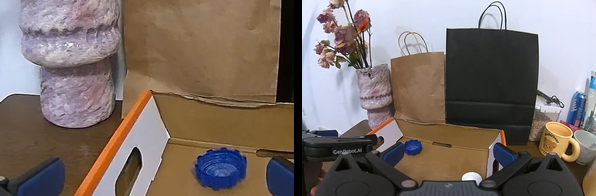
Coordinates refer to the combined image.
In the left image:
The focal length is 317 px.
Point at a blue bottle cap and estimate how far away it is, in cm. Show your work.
Position in the image: (220, 168)
Edge pixels: (193, 168), (246, 168)
Apparent size = 246 − 193 = 53 px
Real size ≈ 5.5 cm
Depth = focal length × real size / apparent size = 317 × 5.5 / 53 = 32.9 cm
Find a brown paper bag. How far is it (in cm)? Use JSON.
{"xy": [202, 10], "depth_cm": 38.2}
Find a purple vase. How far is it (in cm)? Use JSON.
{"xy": [71, 36], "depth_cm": 35.5}
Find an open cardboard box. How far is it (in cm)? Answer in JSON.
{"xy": [253, 125], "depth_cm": 35.7}
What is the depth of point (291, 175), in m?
0.11
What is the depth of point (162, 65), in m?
0.42
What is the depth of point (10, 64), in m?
0.52
